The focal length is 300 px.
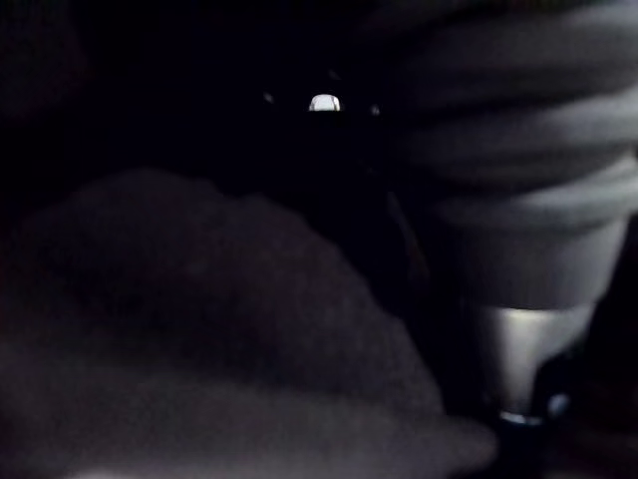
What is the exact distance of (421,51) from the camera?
0.224ft

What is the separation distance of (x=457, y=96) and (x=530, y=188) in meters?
0.032

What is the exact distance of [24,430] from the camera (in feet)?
0.280

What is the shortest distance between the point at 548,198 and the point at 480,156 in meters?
0.023

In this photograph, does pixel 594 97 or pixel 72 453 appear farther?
pixel 72 453

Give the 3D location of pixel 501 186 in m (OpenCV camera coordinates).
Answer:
(0.046, -0.016, 0.080)

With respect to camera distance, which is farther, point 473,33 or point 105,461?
point 105,461

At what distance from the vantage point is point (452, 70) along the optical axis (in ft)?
0.220

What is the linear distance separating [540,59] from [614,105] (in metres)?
0.023

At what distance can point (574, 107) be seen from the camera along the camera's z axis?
6.6 cm

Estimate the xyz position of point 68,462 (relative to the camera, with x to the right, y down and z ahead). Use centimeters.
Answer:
(-7.5, 6.2, 8.6)

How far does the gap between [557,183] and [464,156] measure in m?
0.025

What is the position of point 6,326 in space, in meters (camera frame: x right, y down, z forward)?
(-0.105, 0.025, 0.097)

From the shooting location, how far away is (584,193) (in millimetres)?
77

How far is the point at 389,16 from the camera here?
66 millimetres

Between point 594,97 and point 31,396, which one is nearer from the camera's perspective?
point 594,97

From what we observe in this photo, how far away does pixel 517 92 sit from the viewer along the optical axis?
2.57 inches

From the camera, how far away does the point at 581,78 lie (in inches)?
2.42

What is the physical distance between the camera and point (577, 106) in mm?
66
